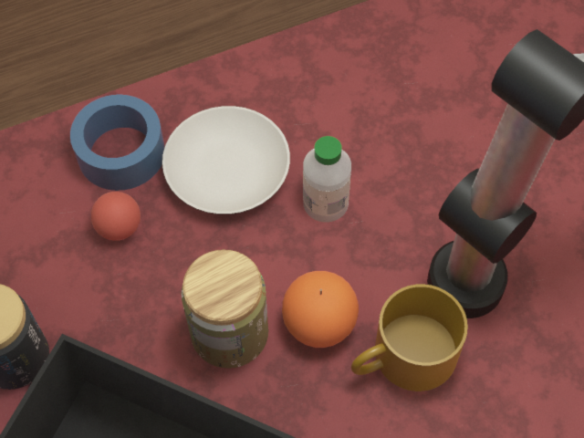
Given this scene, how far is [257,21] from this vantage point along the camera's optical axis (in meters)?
2.24

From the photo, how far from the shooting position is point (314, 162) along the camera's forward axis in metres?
1.13

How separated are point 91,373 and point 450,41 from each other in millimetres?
633

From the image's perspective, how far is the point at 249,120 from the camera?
125.8 centimetres

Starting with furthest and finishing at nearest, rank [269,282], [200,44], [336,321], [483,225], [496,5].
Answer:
1. [200,44]
2. [496,5]
3. [269,282]
4. [336,321]
5. [483,225]

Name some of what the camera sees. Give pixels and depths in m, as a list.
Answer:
- bowl (225, 160): 1.251 m
- bottle (327, 181): 1.136 m

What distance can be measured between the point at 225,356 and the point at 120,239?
199 millimetres

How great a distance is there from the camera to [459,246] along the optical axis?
106.5cm

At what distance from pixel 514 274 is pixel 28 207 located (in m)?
0.58

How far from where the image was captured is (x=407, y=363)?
3.436 ft

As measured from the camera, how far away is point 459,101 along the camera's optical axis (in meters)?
1.29

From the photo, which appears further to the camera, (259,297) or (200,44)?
(200,44)

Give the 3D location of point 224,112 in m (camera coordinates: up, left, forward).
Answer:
(0.130, 0.083, 1.258)

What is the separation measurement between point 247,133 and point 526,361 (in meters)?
0.43

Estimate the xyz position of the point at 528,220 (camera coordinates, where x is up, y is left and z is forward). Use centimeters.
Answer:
(-0.1, -23.3, 101.0)

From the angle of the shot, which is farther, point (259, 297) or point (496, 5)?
point (496, 5)

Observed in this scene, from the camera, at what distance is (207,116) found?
4.122ft

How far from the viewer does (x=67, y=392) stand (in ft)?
3.53
